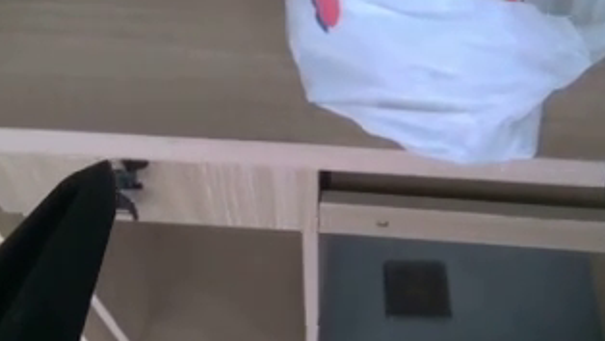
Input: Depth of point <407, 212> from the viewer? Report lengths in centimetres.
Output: 53.6 centimetres
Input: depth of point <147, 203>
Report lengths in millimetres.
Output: 547 millimetres
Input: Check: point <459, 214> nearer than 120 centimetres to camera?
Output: yes
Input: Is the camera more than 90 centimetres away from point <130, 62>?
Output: no
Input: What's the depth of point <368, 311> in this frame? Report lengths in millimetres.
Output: 1128 millimetres
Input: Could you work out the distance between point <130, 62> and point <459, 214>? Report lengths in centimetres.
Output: 29.0 centimetres
